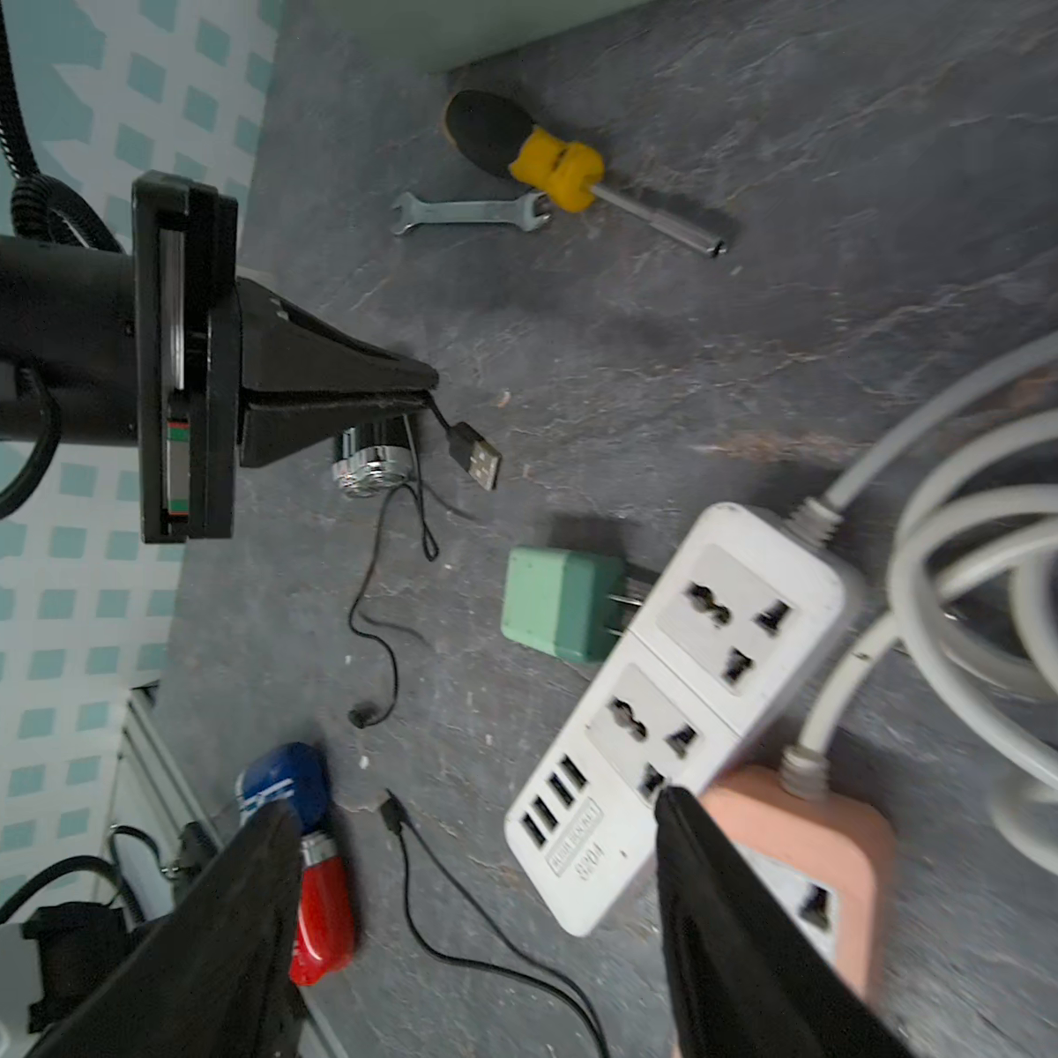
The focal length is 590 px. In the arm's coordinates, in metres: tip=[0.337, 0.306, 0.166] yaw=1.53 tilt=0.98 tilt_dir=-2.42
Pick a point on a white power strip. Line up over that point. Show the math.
White power strip: at (672, 714)
Spot straight below the gripper: (795, 738)
Offset right in the picture ≈ -0.028 m
Offset up in the picture ≈ 0.007 m
Picture right, in the arm's axes = (cos(yaw), sin(yaw)) = (cos(1.53), sin(1.53)) = (0.041, 0.999)
Picture up, in the arm's axes = (-sin(yaw), cos(yaw)) = (-0.999, 0.041)
Move = offset right × picture right + offset up × picture up = -0.028 × (0.041, 0.999) + 0.007 × (-0.999, 0.041) = (-0.008, -0.028) m
New position = tip + move = (0.337, 0.306) + (-0.008, -0.028) = (0.329, 0.278) m
Length of the move = √((-0.008)² + (-0.028)²) = 0.029 m
Already lined up (within 0.02 m)? 0.029 ≥ 0.02, so no
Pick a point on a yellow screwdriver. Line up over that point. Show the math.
Yellow screwdriver: at (555, 169)
Spot straight below the gripper: (795, 738)
Offset right in the picture ≈ -0.071 m
Offset up in the picture ≈ 0.223 m
Picture right, in the arm's axes = (cos(yaw), sin(yaw)) = (cos(1.53), sin(1.53)) = (0.041, 0.999)
Picture up, in the arm's axes = (-sin(yaw), cos(yaw)) = (-0.999, 0.041)
Move = offset right × picture right + offset up × picture up = -0.071 × (0.041, 0.999) + 0.223 × (-0.999, 0.041) = (-0.226, -0.062) m
New position = tip + move = (0.337, 0.306) + (-0.226, -0.062) = (0.111, 0.244) m
Length of the move = √((-0.226)² + (-0.062)²) = 0.234 m
Already lined up (within 0.02 m)? 0.234 ≥ 0.02, so no
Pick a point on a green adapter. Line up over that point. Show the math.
Green adapter: at (558, 607)
Spot straight below the gripper: (795, 738)
Offset right in the picture ≈ -0.077 m
Offset up in the picture ≈ 0.042 m
Picture right, in the arm's axes = (cos(yaw), sin(yaw)) = (cos(1.53), sin(1.53)) = (0.041, 0.999)
Picture up, in the arm's axes = (-sin(yaw), cos(yaw)) = (-0.999, 0.041)
Move = offset right × picture right + offset up × picture up = -0.077 × (0.041, 0.999) + 0.042 × (-0.999, 0.041) = (-0.045, -0.075) m
New position = tip + move = (0.337, 0.306) + (-0.045, -0.075) = (0.292, 0.231) m
Length of the move = √((-0.045)² + (-0.075)²) = 0.087 m
Already lined up (within 0.02 m)? 0.087 ≥ 0.02, so no
